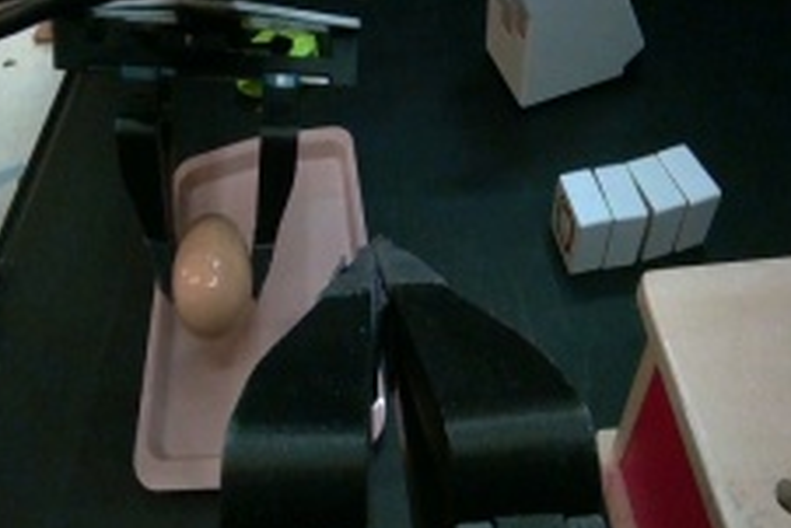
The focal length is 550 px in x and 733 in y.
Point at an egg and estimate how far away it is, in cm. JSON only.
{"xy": [211, 270], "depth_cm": 31.2}
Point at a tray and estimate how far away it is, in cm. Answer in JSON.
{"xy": [194, 389], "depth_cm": 33.7}
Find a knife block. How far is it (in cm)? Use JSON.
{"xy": [561, 15], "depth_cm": 40.1}
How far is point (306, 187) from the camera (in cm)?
42.8
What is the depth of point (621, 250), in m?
0.348
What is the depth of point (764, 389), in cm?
19.2
